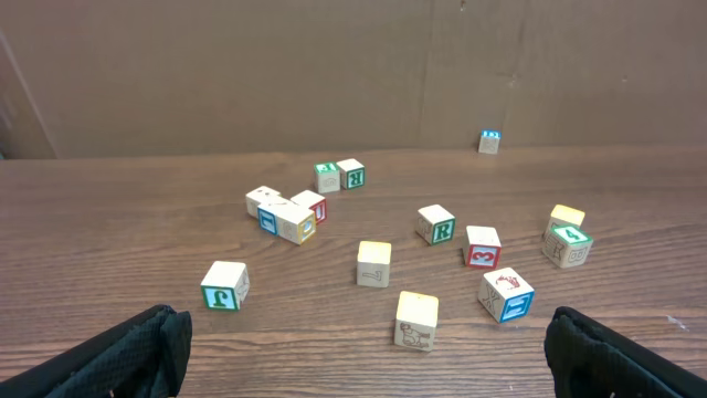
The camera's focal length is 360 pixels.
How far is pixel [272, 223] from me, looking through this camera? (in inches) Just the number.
15.8

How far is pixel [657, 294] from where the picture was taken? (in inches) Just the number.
13.0

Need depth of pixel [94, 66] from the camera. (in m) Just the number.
0.564

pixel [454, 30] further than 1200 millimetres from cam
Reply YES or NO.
NO

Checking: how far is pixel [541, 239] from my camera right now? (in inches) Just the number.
15.9

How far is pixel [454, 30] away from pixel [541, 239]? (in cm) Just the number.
33.7

